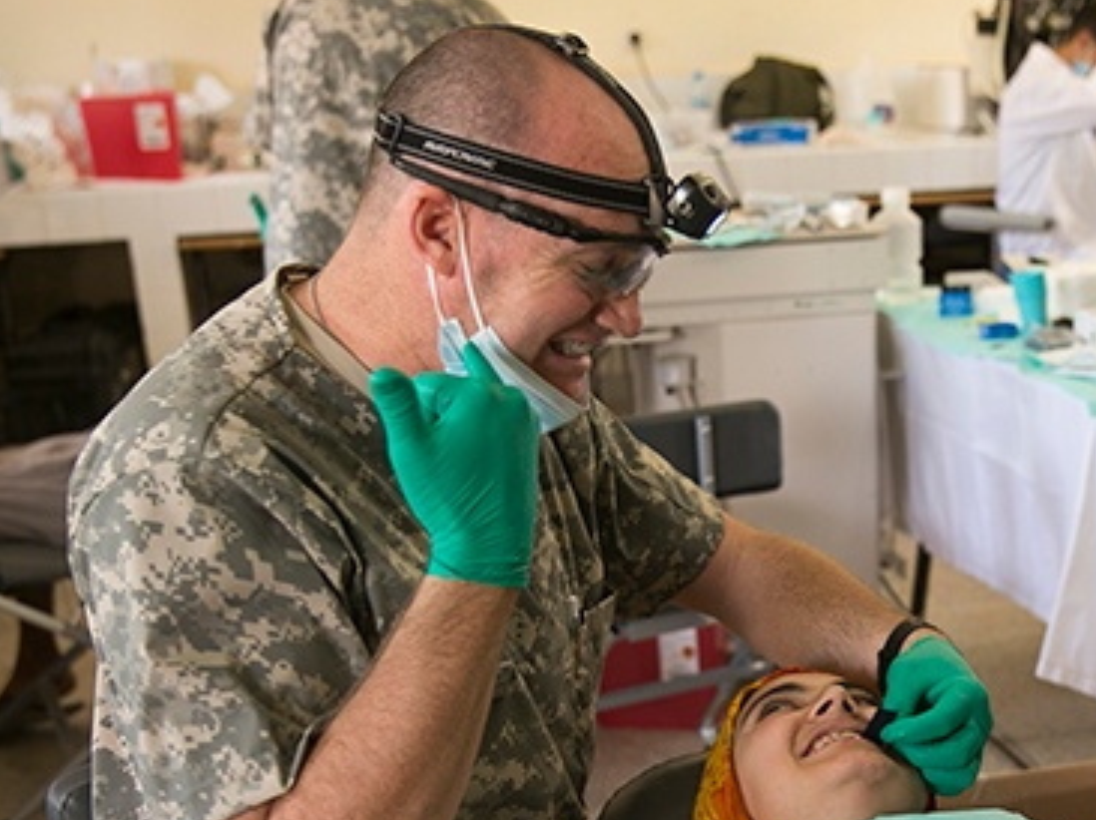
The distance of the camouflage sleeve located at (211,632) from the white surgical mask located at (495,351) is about 0.24 m.
